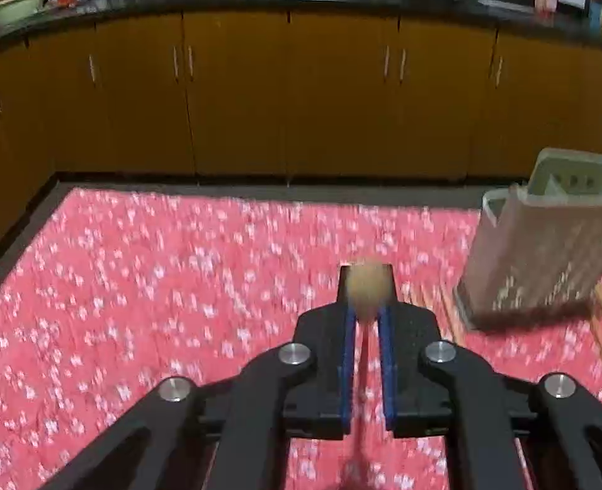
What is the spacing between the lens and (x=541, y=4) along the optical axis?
1.343 metres

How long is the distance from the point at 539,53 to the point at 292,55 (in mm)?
941

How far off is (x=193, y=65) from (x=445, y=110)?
954mm

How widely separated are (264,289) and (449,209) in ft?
4.238

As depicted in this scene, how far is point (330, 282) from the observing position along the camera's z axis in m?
0.352

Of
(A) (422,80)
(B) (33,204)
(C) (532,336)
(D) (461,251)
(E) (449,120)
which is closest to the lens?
(C) (532,336)

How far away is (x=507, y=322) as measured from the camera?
300 mm

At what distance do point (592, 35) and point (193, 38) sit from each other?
1.551m

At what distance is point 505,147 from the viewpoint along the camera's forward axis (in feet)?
4.609

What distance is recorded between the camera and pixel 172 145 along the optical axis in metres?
1.460

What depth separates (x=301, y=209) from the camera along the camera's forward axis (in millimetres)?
428

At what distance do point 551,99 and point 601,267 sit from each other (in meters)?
1.372

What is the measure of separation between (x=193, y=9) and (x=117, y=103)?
489 mm

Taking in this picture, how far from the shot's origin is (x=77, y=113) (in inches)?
53.68

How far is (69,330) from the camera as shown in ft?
0.974

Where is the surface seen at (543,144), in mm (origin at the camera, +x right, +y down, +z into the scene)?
(1034, -409, 1378)

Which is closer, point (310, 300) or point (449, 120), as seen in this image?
point (310, 300)

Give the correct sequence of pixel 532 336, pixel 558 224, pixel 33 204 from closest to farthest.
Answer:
pixel 558 224, pixel 532 336, pixel 33 204

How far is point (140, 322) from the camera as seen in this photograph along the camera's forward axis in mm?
313

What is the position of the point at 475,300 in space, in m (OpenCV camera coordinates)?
(0.138, 0.049, 0.289)

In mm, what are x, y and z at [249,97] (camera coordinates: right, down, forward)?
(-200, -521, 1318)

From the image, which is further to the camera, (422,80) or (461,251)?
(422,80)

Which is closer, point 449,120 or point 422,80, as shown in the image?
point 422,80
